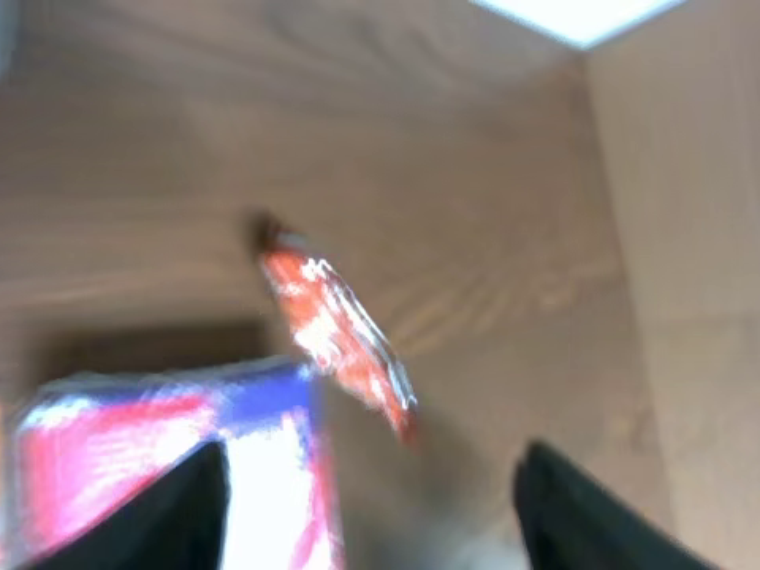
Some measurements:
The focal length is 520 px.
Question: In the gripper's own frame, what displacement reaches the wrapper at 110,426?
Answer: 0.103 metres left, 0.068 metres down, 0.088 metres forward.

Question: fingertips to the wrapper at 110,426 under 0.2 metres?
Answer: Yes.

